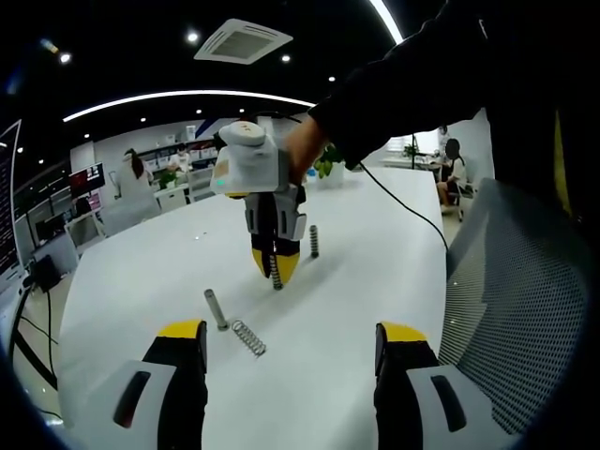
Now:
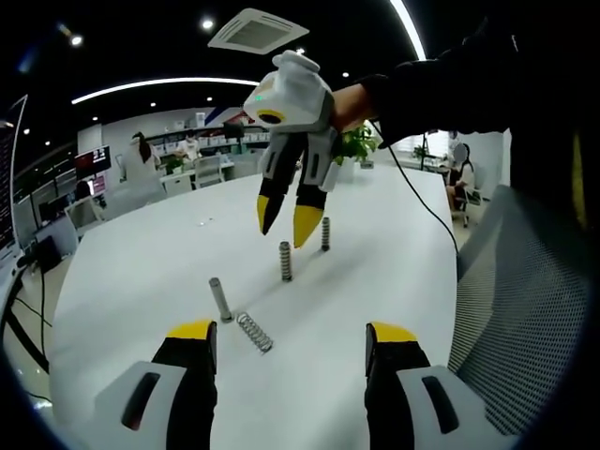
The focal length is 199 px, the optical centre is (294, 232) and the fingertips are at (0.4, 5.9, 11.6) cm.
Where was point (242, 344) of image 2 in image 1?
[237, 349]
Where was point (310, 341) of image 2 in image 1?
[302, 344]
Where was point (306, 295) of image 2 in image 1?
[298, 301]
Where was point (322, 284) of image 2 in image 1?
[314, 289]
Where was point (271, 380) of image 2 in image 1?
[265, 381]
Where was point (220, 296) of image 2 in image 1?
[215, 306]
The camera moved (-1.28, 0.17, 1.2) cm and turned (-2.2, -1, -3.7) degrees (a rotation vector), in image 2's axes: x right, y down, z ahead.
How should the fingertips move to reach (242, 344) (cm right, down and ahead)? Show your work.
Same point in image 1: (237, 349)
Lens distortion: too large to triangulate
Depth ≈ 17.6 cm
Right of the camera ≈ -5.3 cm
Down from the camera ≈ 11.5 cm
Offset = (right, down, depth) - fingertips = (-5.3, 11.5, 17.6) - (0.4, 5.9, 11.6) = (-5.7, 5.6, 6.0) cm
Is that point where the fingertips would close? no
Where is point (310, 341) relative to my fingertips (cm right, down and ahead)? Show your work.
Same point in image 1: (302, 344)
Lens distortion: too large to triangulate
Depth ≈ 17.8 cm
Right of the camera ≈ 1.6 cm
Down from the camera ≈ 11.0 cm
Offset = (right, down, depth) - fingertips = (1.6, 11.0, 17.8) - (0.4, 5.9, 11.6) = (1.2, 5.1, 6.2) cm
Is that point where the fingertips would close? no
